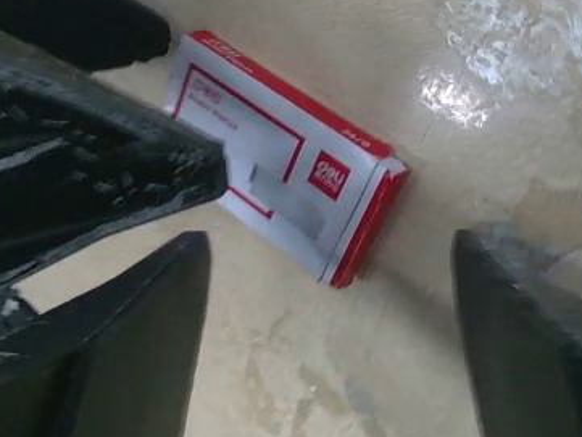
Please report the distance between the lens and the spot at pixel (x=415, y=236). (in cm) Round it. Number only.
16
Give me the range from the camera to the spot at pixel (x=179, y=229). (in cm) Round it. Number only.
21
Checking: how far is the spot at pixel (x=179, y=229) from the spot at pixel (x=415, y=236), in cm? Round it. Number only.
8
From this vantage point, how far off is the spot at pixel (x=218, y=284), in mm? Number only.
210
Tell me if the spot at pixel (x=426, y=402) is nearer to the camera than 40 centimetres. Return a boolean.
True
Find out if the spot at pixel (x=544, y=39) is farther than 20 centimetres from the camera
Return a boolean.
False
